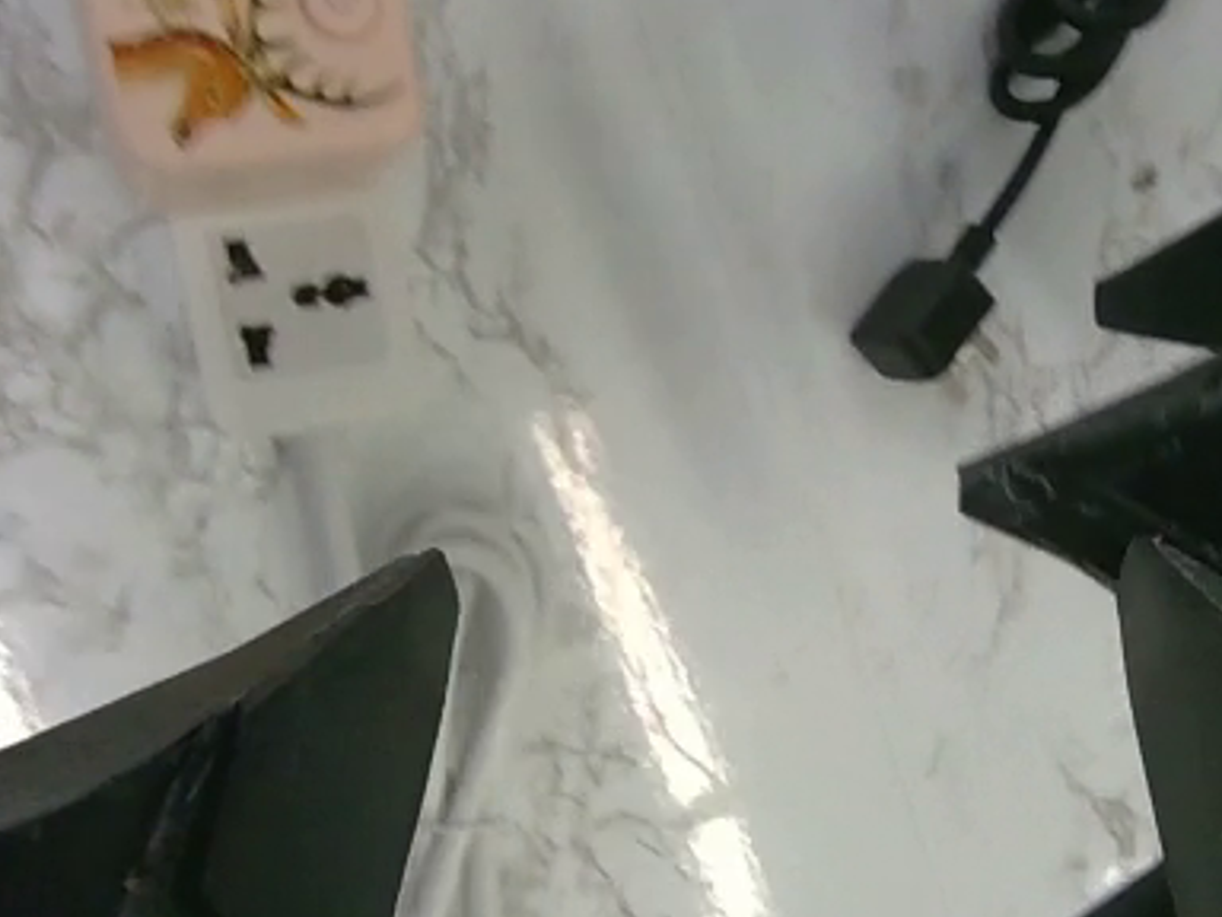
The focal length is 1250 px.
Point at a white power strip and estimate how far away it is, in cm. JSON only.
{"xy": [291, 288], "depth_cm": 28.5}
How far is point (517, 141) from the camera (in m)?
0.337
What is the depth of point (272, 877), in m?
0.098
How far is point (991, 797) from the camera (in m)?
0.408
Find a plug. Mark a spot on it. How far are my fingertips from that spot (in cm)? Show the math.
Where the fingertips would meet: pixel (781, 584), depth ≈ 14.9 cm
Plug: pixel (937, 304), depth ≈ 35.6 cm
Ahead = object depth − fingertip depth = 35.6 − 14.9 = 20.7 cm
Right of the fingertips ≈ 4.2 cm
Down from the fingertips ≈ -5.4 cm
Total distance = √(ahead² + right² + down²) = √(20.7² + 4.2² + (-5.4)²) = 21.8 cm
